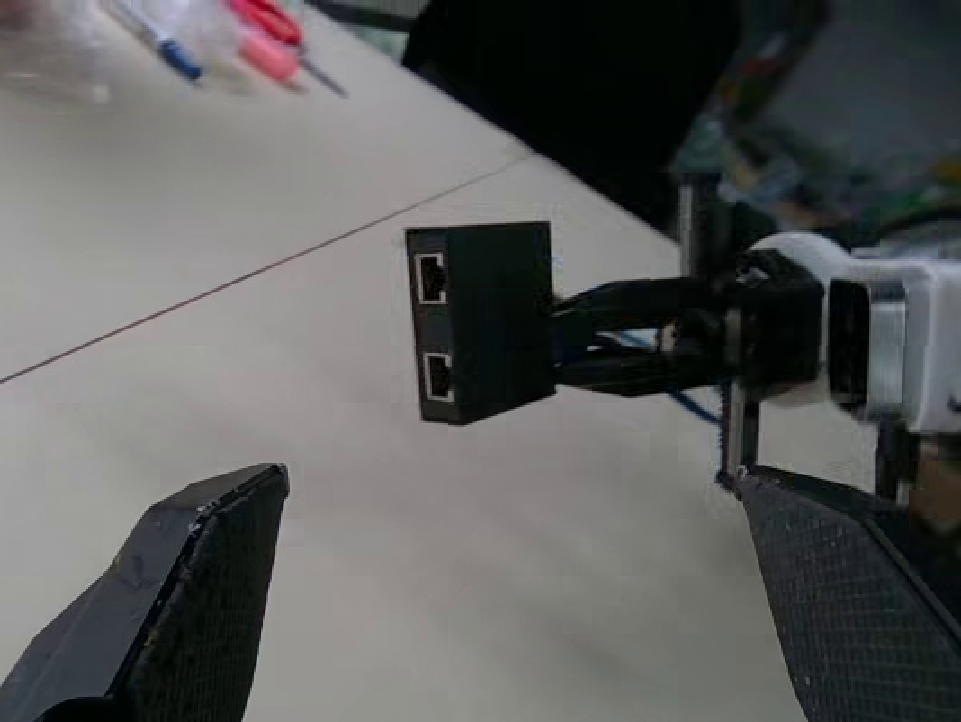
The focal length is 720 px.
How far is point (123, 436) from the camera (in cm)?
23.6
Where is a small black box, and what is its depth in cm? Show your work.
Pixel: (477, 278)
Edges: (477, 227), (487, 416)
Apparent size = sqrt((487 - 477)**2 + (416 - 227)**2) = 189 px
Actual size ~ 4.8 cm
Depth = focal length * actual size / apparent size = 720 * 4.8 / 189 = 18.3 cm
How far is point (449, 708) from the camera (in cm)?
21.6
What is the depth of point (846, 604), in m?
0.074
